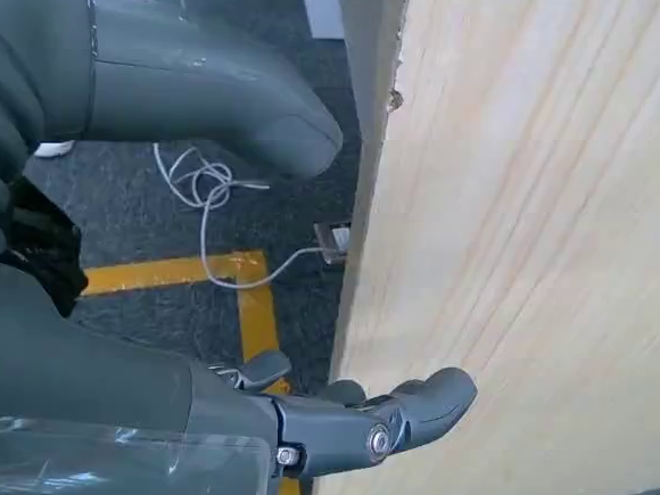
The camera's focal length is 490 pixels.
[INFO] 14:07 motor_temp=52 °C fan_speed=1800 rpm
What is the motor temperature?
The motor temperature is 52 °C.
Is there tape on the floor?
Yes, there is tape stuck to the floor.
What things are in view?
In view are grey robotic fingers, a pale wooden board, a thin white cable, yellow tape and a dark floor.
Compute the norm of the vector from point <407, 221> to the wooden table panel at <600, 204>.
0.078 metres
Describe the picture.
A grey robotic hand is held beside the edge of a light wooden surface, above a dark floor with a loose cable and yellow tape.
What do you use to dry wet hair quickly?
A hair dryer
